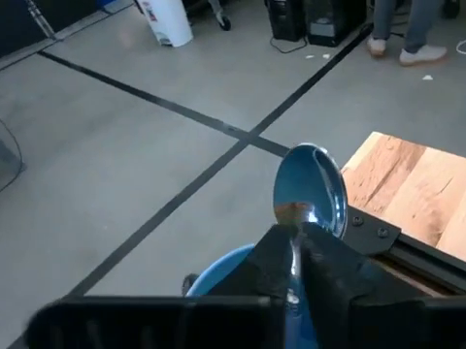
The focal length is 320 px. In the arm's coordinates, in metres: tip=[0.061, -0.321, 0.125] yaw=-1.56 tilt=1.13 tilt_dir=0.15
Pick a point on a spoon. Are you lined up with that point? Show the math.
Spoon: at (312, 198)
Going straight down, the gripper lands at: (341, 342)
Offset right in the picture: about 0.005 m (measured parallel to the ground, though from here the point appears left of the landing spot)
Offset up in the picture: about 0.016 m
Picture right, in the arm's axes = (cos(yaw), sin(yaw)) = (cos(-1.56), sin(-1.56)) = (0.011, -1.000)
Picture up, in the arm's axes = (-sin(yaw), cos(yaw)) = (1.000, 0.011)
Move = offset right * picture right + offset up * picture up = 0.005 * (0.011, -1.000) + 0.016 * (1.000, 0.011) = (0.016, -0.005) m
Target = tip + move = (0.061, -0.321) + (0.016, -0.005) = (0.077, -0.326) m
Distance to move = sqrt(0.016^2 + (-0.005)^2) = 0.017 m
Lined up (within 0.02 m)? 0.017 < 0.02, so yes
